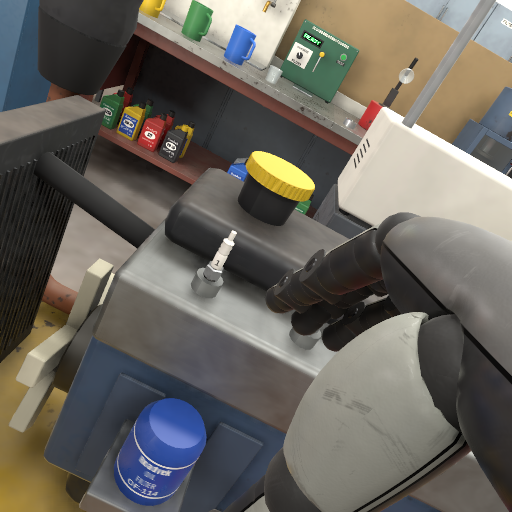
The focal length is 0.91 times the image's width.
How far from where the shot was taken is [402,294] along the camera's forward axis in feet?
0.30

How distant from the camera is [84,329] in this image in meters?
0.67

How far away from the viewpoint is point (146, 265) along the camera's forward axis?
0.51 m

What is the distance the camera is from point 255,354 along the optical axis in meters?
0.50

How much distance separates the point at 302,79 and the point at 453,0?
2.69 metres

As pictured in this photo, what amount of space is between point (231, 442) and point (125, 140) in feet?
7.19

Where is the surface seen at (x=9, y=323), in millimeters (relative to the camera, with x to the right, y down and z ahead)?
(-414, 113, 786)

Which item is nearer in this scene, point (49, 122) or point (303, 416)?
point (303, 416)

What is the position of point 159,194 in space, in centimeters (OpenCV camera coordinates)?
(-56.3, -35.9, 273.1)

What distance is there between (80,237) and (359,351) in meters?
2.10

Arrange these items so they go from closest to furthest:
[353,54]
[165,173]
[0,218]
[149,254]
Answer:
[149,254] < [0,218] < [353,54] < [165,173]

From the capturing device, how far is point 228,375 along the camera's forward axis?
51.4cm

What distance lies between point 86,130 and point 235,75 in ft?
5.36

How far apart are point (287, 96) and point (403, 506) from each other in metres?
1.93

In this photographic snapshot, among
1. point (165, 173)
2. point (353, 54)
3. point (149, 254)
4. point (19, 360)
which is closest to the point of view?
point (149, 254)

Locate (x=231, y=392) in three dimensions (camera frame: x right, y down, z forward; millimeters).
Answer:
(-27, 153, 524)

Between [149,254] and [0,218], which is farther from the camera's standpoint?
[0,218]

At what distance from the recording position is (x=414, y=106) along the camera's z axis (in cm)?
83.4

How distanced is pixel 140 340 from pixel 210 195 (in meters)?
0.20

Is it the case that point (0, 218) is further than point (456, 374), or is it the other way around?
point (0, 218)

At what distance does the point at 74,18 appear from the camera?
0.70 metres

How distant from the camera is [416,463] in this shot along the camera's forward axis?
2.88 inches

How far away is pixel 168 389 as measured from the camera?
54.9 cm
